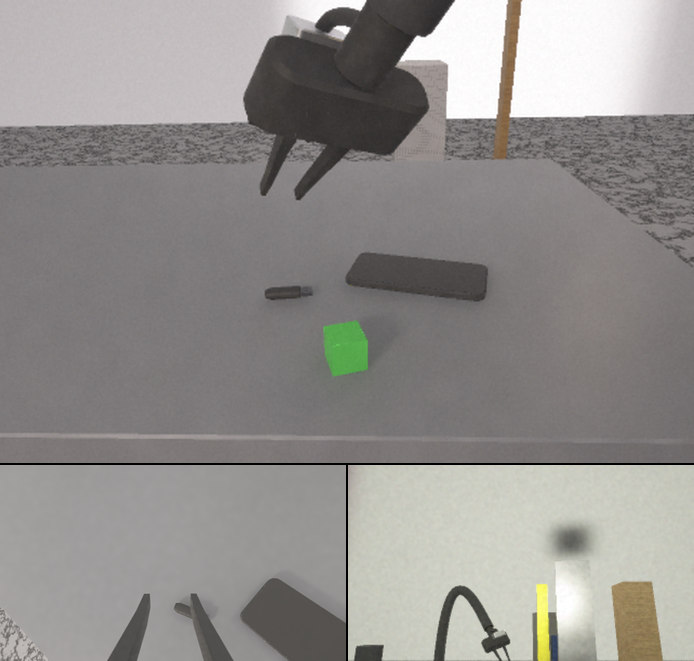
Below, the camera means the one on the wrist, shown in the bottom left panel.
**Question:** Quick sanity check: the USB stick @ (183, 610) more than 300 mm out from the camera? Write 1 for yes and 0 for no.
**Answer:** 0

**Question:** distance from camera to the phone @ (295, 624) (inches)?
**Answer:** 7 in

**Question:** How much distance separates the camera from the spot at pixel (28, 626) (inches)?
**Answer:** 11 in

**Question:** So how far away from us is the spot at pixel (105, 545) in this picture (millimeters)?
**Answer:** 294 mm

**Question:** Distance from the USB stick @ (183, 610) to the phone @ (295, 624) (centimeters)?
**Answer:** 13 cm

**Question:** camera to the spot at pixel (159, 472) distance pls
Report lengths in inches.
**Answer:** 12 in

